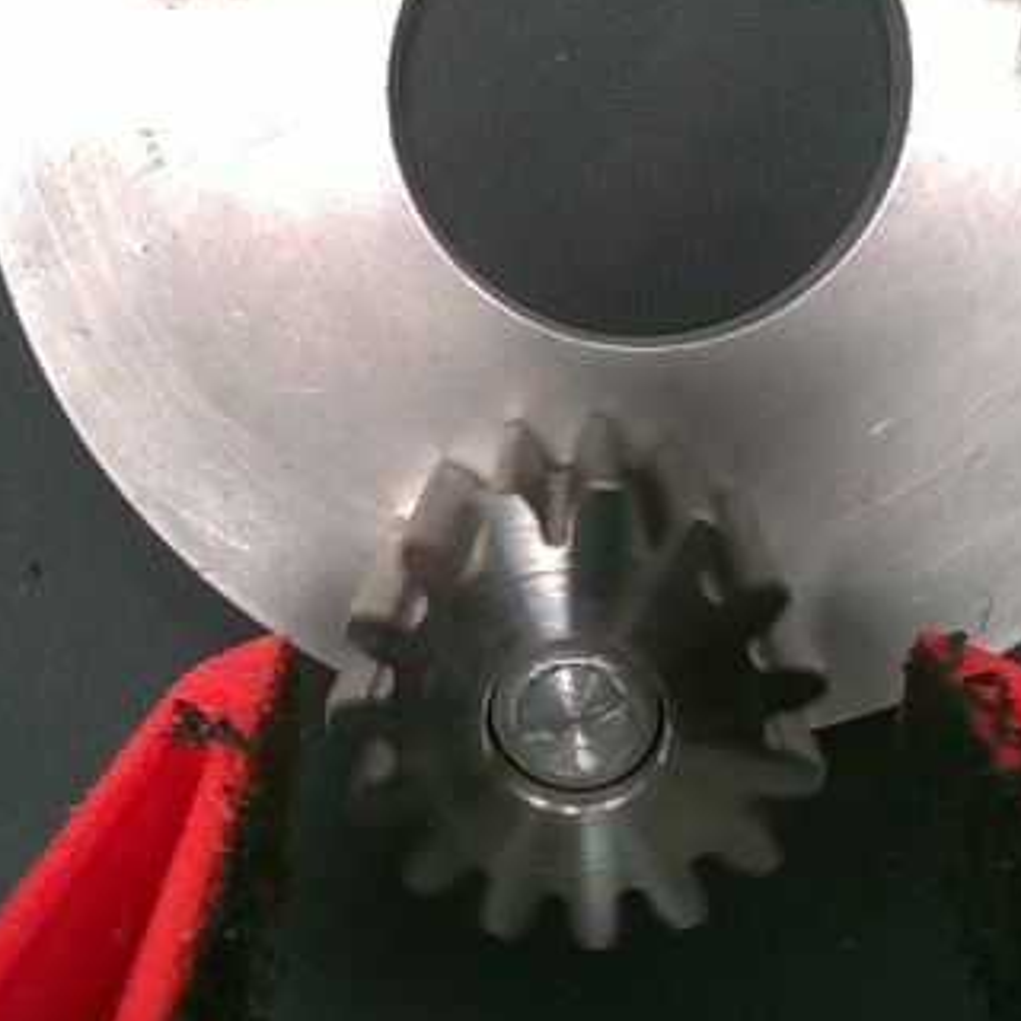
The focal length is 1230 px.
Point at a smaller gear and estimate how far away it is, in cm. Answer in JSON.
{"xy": [566, 700], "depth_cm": 9.9}
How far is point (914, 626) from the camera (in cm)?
12.5
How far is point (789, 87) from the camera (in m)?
0.122
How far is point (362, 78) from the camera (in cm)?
11.9
